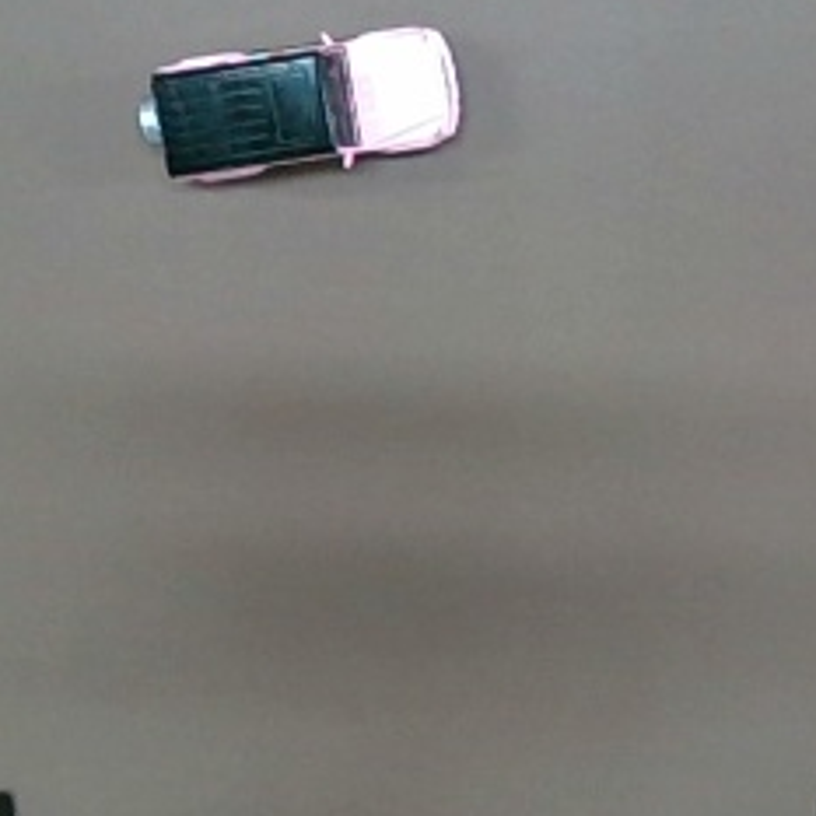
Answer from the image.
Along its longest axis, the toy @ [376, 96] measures 13.3 cm.
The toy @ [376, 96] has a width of 4.7 cm.
